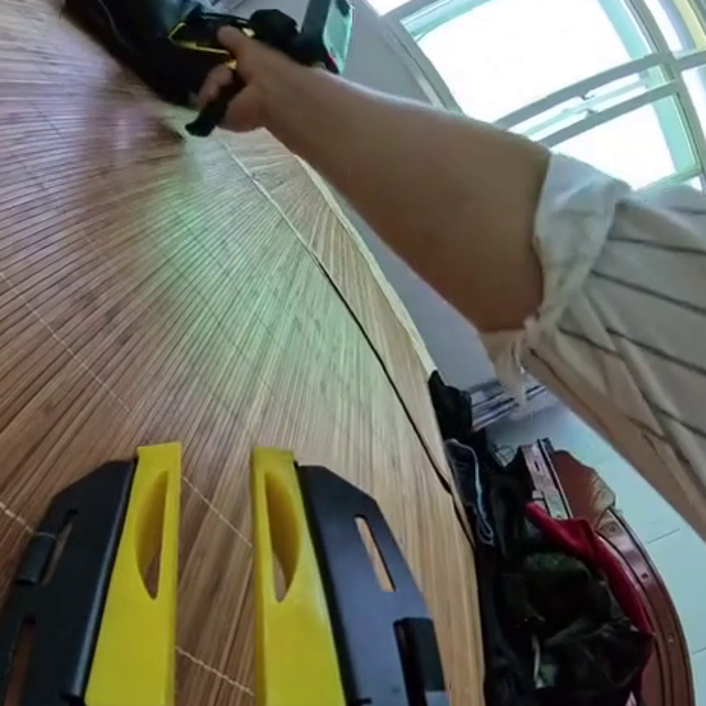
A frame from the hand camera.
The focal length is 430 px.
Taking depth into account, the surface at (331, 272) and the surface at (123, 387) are 55.3 cm apart.
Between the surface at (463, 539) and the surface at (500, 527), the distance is 15.9 cm.
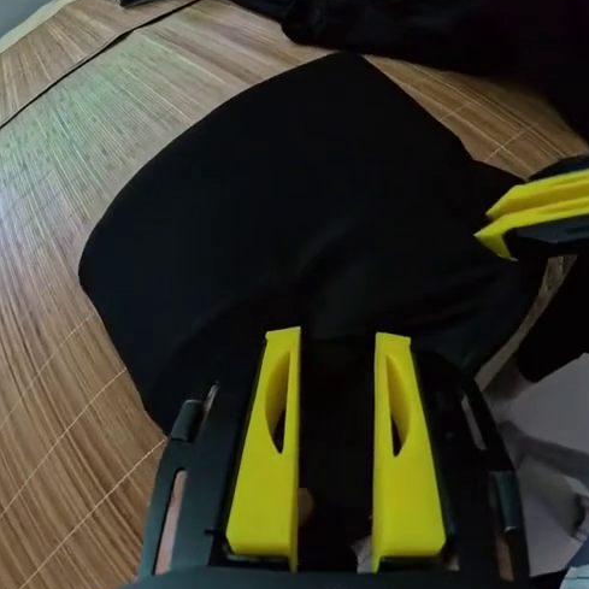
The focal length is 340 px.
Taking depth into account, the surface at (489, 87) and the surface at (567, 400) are 87.1 cm apart.
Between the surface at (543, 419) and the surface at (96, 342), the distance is 102.6 cm.
